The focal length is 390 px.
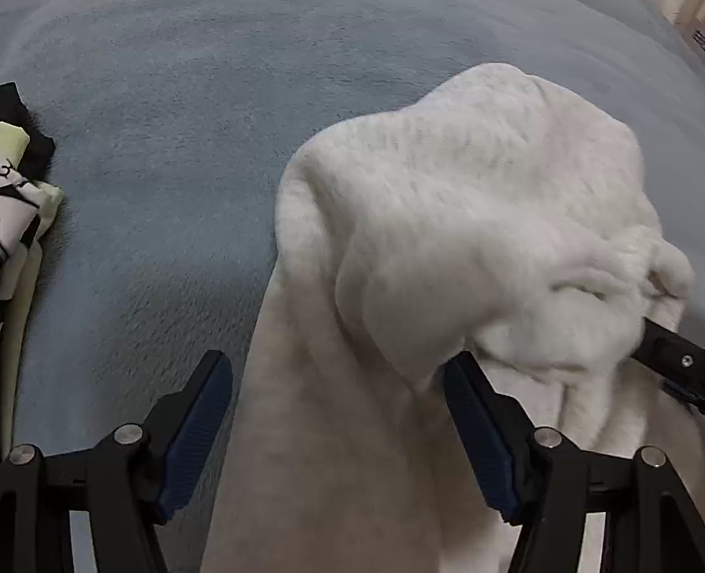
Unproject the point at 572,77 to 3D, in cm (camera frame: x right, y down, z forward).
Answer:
(19.0, -17.2, 25.7)

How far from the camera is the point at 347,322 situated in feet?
0.397

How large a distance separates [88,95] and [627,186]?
0.285 meters

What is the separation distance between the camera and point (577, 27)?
0.999ft

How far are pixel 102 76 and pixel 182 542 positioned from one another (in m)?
0.249

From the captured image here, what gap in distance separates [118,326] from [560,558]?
162 mm

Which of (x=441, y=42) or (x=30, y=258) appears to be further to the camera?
(x=441, y=42)

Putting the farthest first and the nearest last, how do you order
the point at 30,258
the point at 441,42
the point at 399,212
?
the point at 441,42, the point at 30,258, the point at 399,212

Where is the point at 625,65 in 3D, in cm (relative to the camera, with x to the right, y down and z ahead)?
(30.6, -23.3, 30.0)

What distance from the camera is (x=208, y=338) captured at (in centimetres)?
14.5

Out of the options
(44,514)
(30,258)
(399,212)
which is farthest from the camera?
(30,258)

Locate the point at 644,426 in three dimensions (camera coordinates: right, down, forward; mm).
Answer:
(124, 62, 124)

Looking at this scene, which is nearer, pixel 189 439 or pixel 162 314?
pixel 189 439

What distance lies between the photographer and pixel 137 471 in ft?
0.213

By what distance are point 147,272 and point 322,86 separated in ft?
0.447

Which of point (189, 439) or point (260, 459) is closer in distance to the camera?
point (189, 439)

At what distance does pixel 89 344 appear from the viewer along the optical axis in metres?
0.134

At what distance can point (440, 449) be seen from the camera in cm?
11.9

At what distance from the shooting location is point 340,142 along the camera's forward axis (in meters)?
0.122

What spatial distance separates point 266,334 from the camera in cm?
13.0

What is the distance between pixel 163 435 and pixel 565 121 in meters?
0.181

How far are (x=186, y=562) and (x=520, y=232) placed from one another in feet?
0.539

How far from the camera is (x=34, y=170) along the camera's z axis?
145 millimetres
